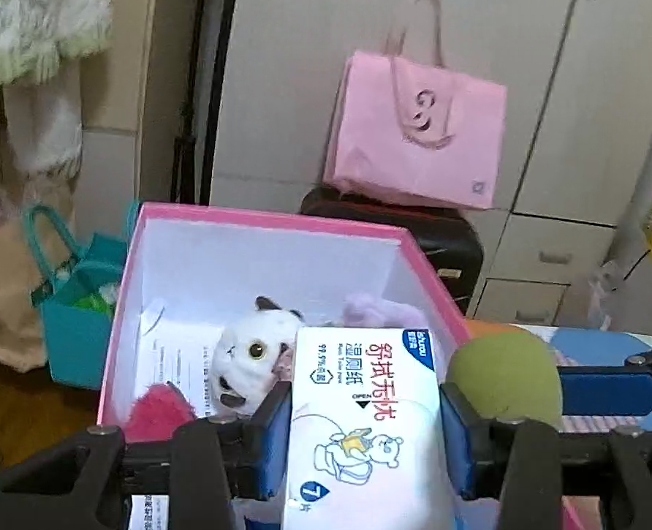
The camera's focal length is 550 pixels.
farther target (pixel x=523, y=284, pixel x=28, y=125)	pixel x=523, y=284
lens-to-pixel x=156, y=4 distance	102.4 cm
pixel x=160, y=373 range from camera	38.4 cm
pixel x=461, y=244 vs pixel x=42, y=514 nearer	pixel x=42, y=514
